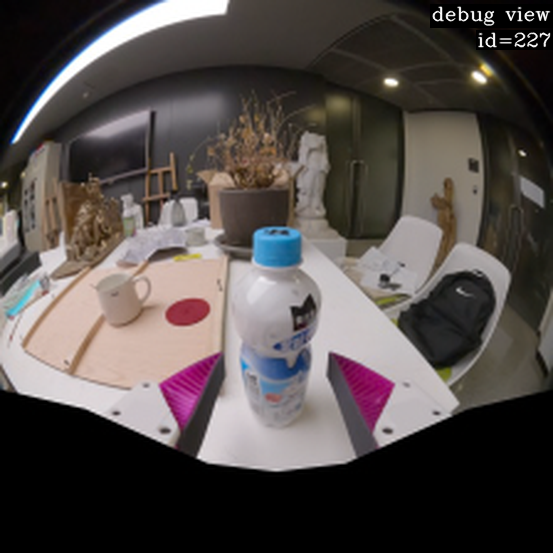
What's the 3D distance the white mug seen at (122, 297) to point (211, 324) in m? 0.181
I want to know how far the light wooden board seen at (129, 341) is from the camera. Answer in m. 0.295
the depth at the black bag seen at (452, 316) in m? 0.548
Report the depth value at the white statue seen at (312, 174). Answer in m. 2.142
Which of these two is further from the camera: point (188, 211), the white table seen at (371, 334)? point (188, 211)
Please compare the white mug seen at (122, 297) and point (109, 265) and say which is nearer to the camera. white mug seen at (122, 297)
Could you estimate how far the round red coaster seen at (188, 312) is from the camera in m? 0.385
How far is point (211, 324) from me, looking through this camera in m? 0.357
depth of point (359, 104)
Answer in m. 2.422
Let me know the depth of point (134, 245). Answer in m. 0.758
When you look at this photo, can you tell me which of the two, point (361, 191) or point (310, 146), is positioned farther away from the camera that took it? point (361, 191)
